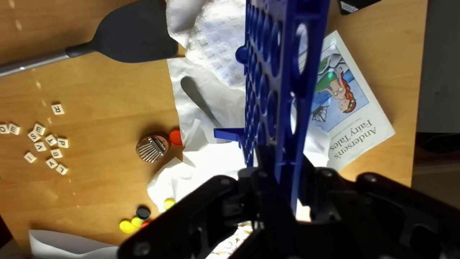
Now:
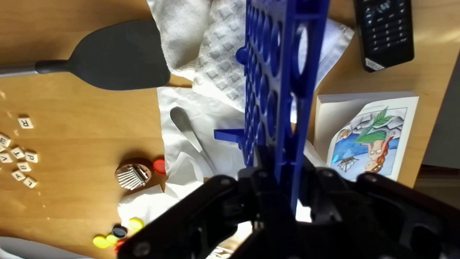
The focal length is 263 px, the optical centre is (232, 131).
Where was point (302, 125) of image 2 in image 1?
on the gripper
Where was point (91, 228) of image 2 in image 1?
[118, 213]
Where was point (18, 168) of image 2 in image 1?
[51, 155]
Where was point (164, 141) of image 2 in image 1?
[177, 111]
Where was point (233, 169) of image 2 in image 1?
hidden
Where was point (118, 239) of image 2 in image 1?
[142, 221]
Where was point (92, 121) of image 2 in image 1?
[114, 100]
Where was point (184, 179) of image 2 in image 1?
[198, 144]
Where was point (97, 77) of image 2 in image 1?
[117, 51]
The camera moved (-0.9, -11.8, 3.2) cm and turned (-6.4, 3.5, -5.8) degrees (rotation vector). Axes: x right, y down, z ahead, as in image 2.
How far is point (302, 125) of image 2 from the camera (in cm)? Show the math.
Match in image 1: it moves with the camera, so can't triangulate
Depth ≈ 11.9 cm
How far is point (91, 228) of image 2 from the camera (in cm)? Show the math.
Match in image 1: (118, 213)
Lens distortion: small
With the camera's turn undone = (118, 213) rotated by (6.4, -3.5, 5.8) degrees = (95, 171)
Shift in y = 171 - 228 = -57 px
Pixels from centre = 171 - 131 = 40 px
Depth = (focal length * move down - pixels from centre * move ahead) / shift = (263 * (-11.8) - 40 * 3.2) / (-57) = (-3103.4 - 128) / (-57) = -3231.4 / (-57) = 56.7 cm
